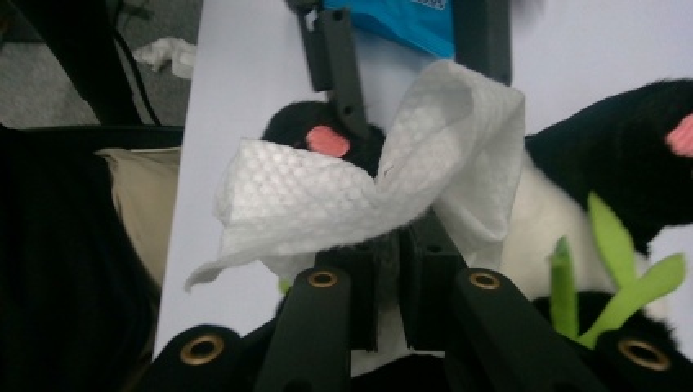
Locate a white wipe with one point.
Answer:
(360, 191)

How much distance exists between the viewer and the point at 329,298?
0.066 meters

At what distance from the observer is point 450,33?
244 millimetres

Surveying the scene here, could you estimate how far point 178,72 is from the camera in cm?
106.4

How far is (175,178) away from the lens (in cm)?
33.5

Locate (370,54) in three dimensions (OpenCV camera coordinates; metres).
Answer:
(0.019, -0.110, 0.275)

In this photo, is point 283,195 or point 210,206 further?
point 210,206

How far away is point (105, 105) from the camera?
468 millimetres

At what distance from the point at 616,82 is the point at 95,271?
0.447 metres

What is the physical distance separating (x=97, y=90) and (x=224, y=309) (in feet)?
1.302

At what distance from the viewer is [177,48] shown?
105.7 centimetres

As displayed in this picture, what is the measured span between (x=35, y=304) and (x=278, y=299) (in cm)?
18.9

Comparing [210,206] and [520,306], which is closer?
[520,306]

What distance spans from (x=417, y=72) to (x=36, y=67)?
125.0 cm

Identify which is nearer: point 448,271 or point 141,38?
point 448,271

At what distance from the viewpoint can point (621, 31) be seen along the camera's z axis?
30.8 cm

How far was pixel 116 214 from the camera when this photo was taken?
1.034 feet

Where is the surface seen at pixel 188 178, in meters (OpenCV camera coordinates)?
(-0.100, -0.011, 0.225)
